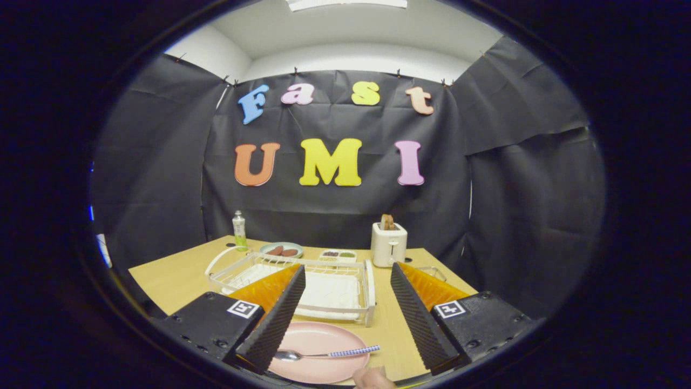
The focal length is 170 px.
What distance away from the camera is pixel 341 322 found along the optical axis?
0.931 feet

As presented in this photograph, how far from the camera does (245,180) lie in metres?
0.912

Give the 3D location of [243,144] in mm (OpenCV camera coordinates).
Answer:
(-684, -398, 910)

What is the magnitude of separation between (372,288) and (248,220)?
0.892 metres

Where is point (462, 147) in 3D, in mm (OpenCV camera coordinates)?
(739, -384, 920)

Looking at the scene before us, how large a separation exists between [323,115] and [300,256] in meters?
0.905

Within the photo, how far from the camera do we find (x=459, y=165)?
0.924 meters

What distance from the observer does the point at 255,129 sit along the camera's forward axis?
2.996ft

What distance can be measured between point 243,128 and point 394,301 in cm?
130.3

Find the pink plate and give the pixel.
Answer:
[318,348]

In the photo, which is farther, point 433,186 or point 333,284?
point 433,186

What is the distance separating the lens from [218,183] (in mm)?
876

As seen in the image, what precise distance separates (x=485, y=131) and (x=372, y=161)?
0.728 metres

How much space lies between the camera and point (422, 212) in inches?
37.24

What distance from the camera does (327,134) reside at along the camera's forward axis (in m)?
0.941

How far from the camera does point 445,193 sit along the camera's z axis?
3.072 feet

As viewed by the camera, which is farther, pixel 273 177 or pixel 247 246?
pixel 273 177

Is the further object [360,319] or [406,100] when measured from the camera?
[406,100]
